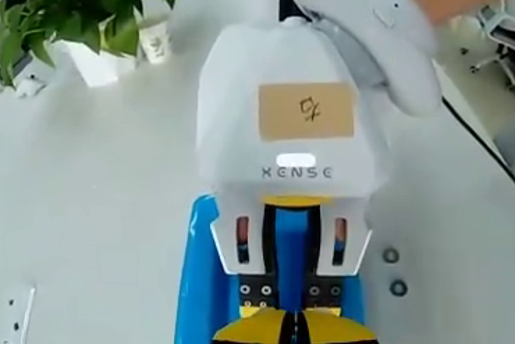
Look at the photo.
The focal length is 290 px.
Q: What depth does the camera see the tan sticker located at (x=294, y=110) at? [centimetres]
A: 7.5
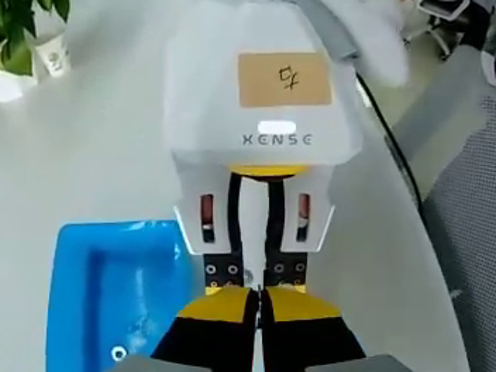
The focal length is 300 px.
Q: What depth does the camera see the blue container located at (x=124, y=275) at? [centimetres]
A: 24.7
